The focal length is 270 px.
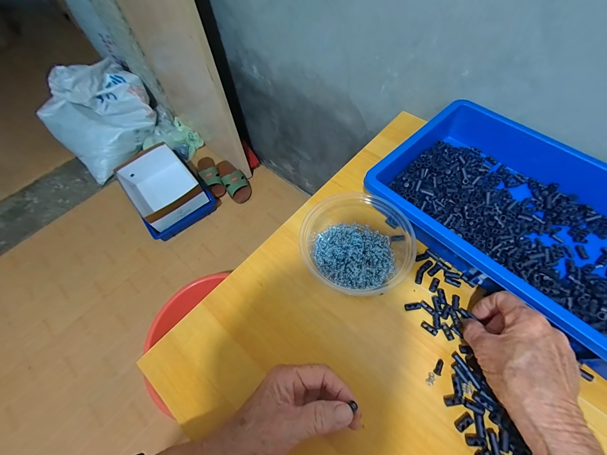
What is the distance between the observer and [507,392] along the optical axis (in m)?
0.227

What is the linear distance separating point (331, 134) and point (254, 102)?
1.025ft

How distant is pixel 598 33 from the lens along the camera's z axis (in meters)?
0.305

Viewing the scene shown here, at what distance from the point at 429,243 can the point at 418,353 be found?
0.147m

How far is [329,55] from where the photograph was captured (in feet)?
1.831

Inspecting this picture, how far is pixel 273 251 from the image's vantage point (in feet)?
1.251

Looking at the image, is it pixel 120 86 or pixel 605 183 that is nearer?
pixel 605 183

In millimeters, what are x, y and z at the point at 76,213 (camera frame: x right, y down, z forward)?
(-881, -55, 1045)

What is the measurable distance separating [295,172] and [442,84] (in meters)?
0.618

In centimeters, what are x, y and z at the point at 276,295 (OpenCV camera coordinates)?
(-3.5, 9.0, 35.4)

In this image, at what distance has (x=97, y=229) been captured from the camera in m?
1.009

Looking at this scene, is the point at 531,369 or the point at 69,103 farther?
the point at 69,103

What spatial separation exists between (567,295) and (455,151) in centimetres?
25.4

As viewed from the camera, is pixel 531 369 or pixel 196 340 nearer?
pixel 531 369

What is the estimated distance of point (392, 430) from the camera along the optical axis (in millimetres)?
275

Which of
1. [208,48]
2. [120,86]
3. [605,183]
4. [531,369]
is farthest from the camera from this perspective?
[120,86]

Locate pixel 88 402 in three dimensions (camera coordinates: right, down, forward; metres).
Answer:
(-0.581, 0.473, 0.727)

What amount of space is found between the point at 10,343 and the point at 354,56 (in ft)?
3.967

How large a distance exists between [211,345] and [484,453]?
302 millimetres

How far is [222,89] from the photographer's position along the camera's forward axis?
77.6 centimetres

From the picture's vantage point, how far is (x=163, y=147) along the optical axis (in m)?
1.058

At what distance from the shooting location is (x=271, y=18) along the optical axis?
0.587 meters

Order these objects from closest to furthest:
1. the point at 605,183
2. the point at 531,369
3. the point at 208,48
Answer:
the point at 531,369
the point at 605,183
the point at 208,48
